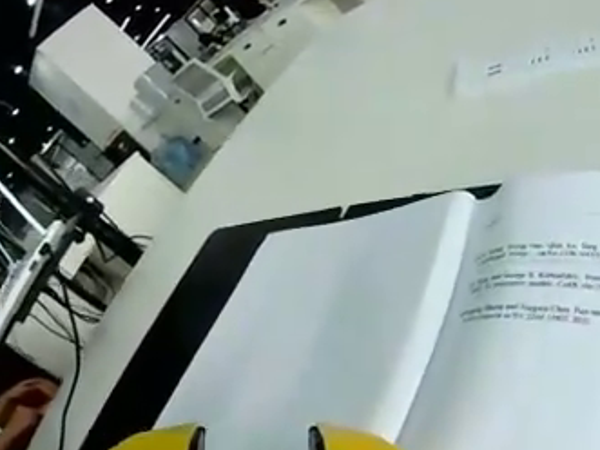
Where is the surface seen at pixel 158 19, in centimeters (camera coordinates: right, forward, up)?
(-181.6, 446.5, 288.8)

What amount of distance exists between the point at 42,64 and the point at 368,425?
4925 mm

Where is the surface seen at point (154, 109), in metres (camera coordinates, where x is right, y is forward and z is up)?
(-1.465, 3.660, 1.231)

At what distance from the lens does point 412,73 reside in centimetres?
36.7

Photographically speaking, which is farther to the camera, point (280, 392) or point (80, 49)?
point (80, 49)

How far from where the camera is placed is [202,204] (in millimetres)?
506

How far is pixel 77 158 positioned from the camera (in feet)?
14.021

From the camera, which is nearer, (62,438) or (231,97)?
(62,438)

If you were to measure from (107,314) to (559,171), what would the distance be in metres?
0.531

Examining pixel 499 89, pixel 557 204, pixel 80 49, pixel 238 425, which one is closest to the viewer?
pixel 557 204

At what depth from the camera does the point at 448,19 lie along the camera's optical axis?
41.4 centimetres

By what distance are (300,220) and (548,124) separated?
0.199 metres

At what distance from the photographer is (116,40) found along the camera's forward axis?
154.33 inches

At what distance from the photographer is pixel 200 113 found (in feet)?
10.856

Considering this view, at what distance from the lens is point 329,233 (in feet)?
0.859

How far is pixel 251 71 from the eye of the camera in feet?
9.008

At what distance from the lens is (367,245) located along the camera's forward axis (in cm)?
22.3

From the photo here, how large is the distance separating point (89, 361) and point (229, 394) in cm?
29.9

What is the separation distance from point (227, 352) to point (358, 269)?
10.4cm

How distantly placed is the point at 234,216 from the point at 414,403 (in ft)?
0.992

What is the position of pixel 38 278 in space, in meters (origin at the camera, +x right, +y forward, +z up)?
(-0.321, 0.391, -0.060)

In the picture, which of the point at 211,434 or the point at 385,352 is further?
the point at 211,434

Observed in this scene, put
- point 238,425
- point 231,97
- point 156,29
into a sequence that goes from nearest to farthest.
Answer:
point 238,425 → point 231,97 → point 156,29
